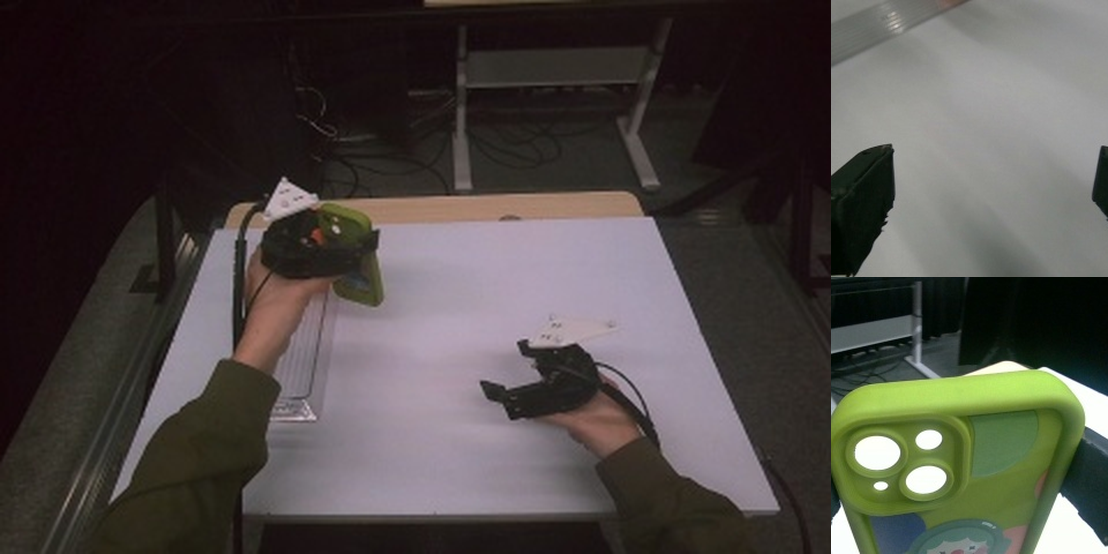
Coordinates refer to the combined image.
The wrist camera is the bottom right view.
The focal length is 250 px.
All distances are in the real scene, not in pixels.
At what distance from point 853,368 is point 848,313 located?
404 mm

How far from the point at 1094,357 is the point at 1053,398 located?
1189 millimetres

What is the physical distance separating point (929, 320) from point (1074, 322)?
139.8 cm

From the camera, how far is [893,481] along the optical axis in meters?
0.07

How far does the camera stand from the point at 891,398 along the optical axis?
65 millimetres

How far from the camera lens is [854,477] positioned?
70mm

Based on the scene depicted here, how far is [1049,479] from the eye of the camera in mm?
89

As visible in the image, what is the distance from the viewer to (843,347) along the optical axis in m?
1.48

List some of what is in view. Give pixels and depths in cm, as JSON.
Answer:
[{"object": "green phone case", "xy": [954, 468], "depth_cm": 7.6}]

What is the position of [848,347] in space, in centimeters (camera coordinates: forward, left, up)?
(150.6, 77.2, 44.3)

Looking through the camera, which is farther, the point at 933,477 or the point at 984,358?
the point at 984,358

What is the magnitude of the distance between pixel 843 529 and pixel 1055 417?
10.58 inches

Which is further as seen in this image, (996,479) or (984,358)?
(984,358)

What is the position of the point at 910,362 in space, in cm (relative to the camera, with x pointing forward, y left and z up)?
(191.4, 46.7, 41.1)

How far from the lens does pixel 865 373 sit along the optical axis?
5.705 feet

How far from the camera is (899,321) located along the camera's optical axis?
1.66 meters

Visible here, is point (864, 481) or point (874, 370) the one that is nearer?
point (864, 481)

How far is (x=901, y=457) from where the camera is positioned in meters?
0.07
